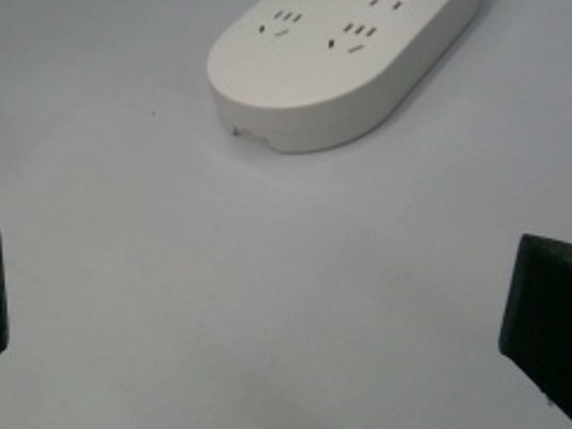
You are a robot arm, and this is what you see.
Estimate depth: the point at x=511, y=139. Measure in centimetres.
24 centimetres.

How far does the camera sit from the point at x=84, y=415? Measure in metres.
0.19 metres.

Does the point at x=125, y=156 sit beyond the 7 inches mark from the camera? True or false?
True.

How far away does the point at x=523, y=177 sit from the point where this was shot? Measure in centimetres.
22 centimetres.

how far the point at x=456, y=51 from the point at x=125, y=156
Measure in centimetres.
18 centimetres.

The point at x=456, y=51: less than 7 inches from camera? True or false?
False.

